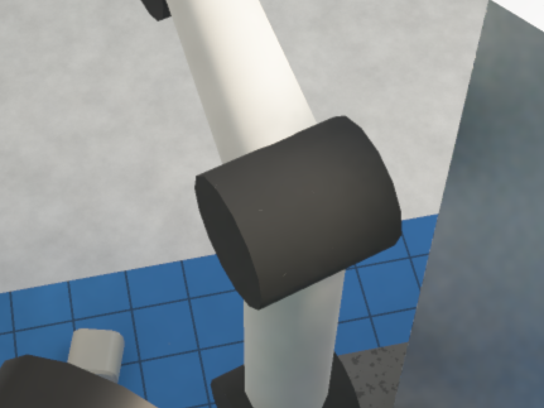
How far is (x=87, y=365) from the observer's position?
3.227ft

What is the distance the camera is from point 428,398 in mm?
842

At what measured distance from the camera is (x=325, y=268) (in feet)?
1.937

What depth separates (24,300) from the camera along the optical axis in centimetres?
105.6

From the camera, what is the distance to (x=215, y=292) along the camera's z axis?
1061 millimetres

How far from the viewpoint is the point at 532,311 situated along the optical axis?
65.9cm

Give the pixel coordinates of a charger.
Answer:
(97, 351)

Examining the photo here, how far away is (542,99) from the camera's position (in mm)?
529
